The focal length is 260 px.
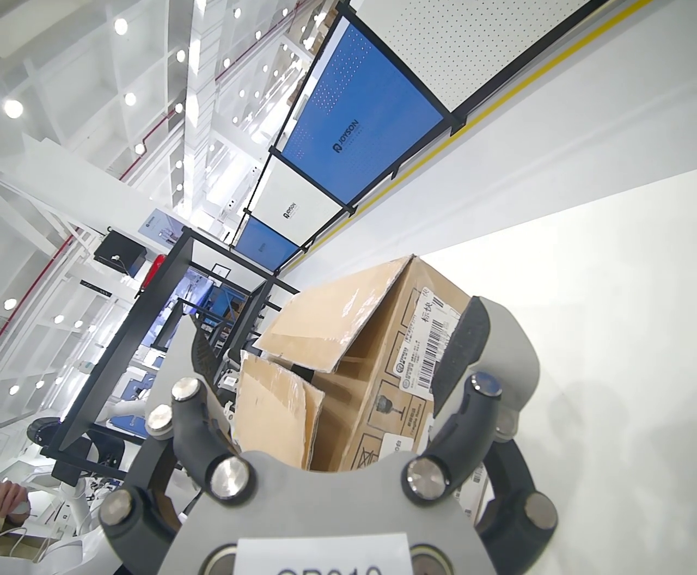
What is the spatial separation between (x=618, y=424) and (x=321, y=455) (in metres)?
0.221

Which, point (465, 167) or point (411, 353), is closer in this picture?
point (411, 353)

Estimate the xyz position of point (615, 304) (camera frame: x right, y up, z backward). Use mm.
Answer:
(239, -12, -209)

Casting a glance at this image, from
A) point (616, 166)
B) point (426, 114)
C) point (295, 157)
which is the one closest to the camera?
point (616, 166)

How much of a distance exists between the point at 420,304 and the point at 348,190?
2.939 meters

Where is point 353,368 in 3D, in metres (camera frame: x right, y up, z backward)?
(0.011, -0.064, -0.210)

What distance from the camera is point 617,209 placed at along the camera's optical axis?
238 mm

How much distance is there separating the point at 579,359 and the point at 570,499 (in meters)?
0.108

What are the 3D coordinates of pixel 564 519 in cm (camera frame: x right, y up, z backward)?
(16.7, -16.8, -17.5)

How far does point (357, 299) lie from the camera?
0.232 meters

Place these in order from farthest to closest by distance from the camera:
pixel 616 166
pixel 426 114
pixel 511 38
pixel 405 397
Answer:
pixel 426 114
pixel 511 38
pixel 616 166
pixel 405 397

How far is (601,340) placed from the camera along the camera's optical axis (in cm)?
20.7

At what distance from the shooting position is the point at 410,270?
8.20 inches

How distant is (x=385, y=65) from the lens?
181.1cm

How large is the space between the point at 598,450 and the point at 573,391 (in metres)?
0.046

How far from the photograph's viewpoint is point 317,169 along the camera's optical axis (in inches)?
110.08

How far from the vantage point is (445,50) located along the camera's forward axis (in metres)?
1.634

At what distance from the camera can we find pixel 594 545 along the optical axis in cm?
15.3

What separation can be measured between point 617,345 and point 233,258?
1021 mm

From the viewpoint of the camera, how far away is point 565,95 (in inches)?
46.91

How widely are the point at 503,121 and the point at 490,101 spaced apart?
1.480 ft

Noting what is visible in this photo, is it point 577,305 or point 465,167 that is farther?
point 465,167
